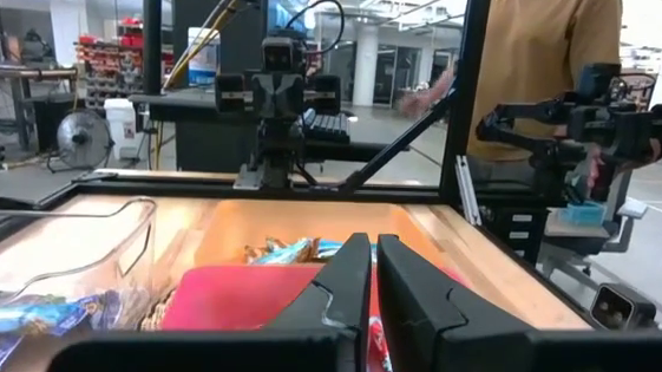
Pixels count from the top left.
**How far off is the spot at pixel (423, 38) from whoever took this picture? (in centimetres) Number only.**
379

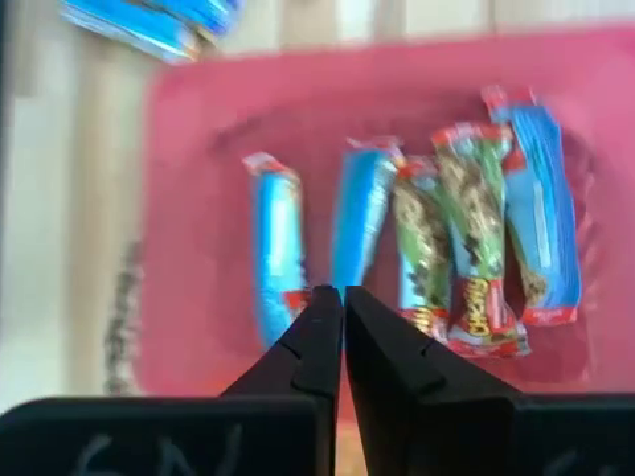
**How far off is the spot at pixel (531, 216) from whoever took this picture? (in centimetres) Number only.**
23

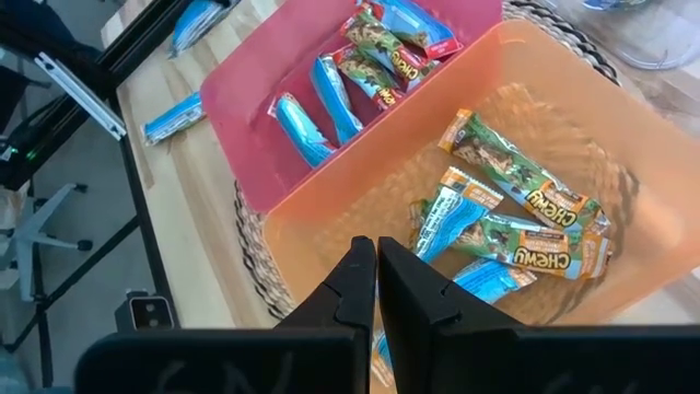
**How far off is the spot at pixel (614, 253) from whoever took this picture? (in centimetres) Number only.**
24

